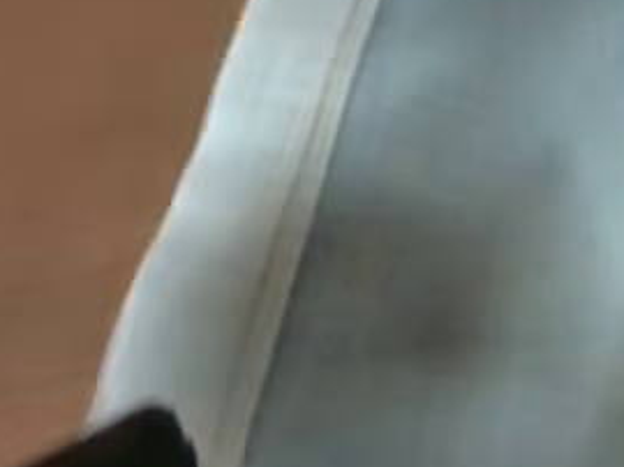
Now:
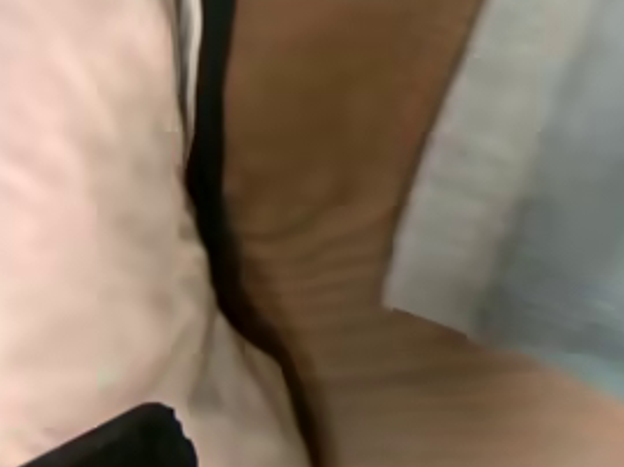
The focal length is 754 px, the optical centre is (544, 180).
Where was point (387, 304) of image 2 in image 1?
out of view
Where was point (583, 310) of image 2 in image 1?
out of view
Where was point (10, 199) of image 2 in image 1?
out of view
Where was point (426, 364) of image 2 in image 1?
out of view
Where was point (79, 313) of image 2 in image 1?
out of view
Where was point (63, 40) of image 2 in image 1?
out of view
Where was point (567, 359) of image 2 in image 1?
out of view
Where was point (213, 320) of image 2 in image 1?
out of view
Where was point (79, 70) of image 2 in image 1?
out of view
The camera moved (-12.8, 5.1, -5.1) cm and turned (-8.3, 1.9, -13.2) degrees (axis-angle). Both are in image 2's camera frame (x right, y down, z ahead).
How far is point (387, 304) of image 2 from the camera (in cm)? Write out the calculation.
In image 1: out of view, so can't triangulate
Estimated depth ~ 28.8 cm
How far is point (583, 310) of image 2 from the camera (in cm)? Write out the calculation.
In image 1: out of view, so can't triangulate
Estimated depth ~ 28.9 cm
